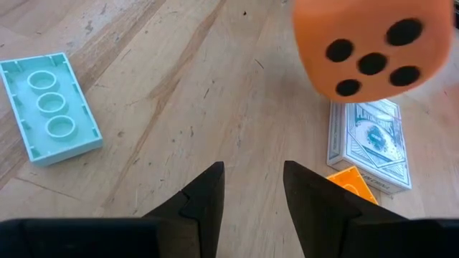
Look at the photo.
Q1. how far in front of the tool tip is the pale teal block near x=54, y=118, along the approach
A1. Close to 1.9 cm.

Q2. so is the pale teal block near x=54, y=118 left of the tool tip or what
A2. yes

